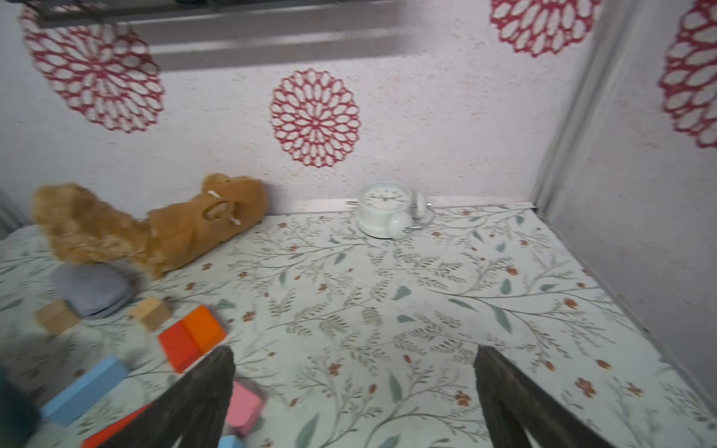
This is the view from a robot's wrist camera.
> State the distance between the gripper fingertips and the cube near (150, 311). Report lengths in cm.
36.9 cm.
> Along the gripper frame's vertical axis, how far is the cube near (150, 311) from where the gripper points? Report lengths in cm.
Down 16.4 cm.
